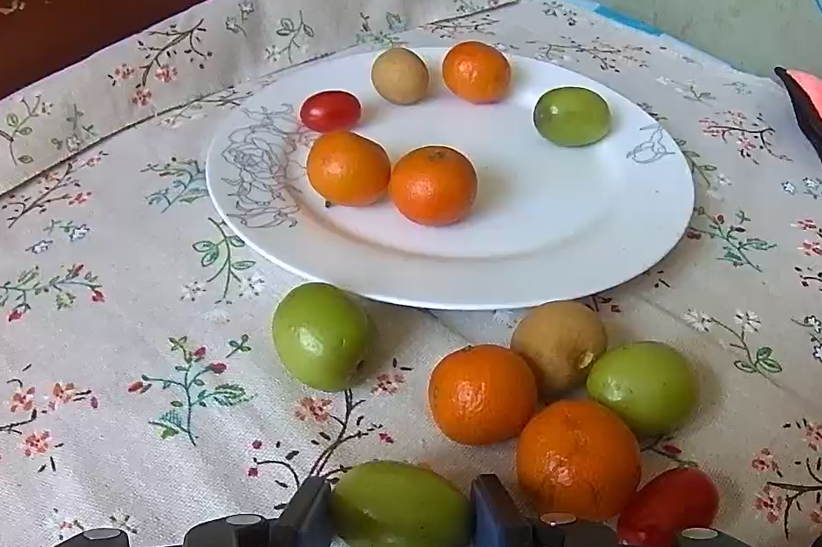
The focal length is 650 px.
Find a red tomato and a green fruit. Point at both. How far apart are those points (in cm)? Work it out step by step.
Red tomato: pixel (325, 112), depth ≈ 27.3 cm
Green fruit: pixel (403, 517), depth ≈ 13.9 cm
Offset across the image ≈ 14.2 cm
Depth offset = 27.3 − 13.9 = 13.4 cm
Distance = √(offset across the image² + depth offset²) = √(14.2² + 13.4²) = 19.5 cm
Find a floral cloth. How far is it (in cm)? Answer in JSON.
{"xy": [20, 348], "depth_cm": 20.5}
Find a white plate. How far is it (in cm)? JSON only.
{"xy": [562, 222], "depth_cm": 24.3}
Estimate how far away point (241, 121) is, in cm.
27.6
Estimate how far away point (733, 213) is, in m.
0.261
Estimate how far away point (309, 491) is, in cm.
13.7
